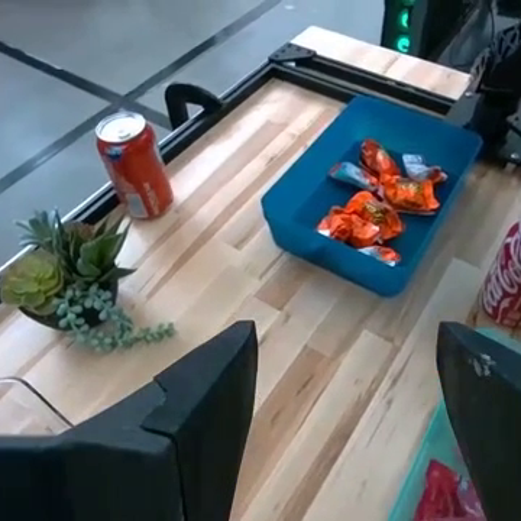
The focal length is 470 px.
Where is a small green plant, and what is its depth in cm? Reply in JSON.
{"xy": [64, 275], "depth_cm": 45.6}
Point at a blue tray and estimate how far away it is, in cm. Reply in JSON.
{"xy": [411, 132], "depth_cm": 64.5}
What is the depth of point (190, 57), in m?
2.468
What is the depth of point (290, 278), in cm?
54.9
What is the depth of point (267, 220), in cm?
54.5
